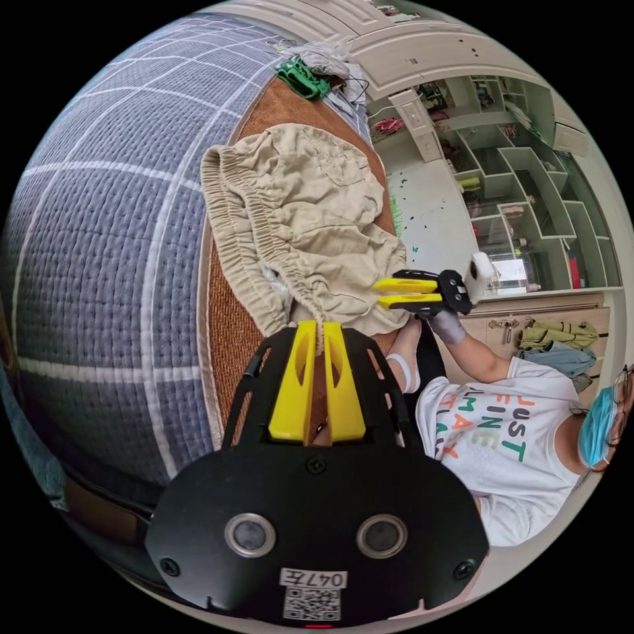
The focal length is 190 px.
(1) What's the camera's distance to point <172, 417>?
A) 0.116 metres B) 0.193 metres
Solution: B)
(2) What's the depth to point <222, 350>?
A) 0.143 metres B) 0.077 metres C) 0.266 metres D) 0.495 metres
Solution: C)
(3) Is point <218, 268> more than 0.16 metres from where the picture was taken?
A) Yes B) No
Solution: A)
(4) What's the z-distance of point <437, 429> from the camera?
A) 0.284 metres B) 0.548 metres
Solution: B)
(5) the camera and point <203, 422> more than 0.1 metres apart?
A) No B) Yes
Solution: B)
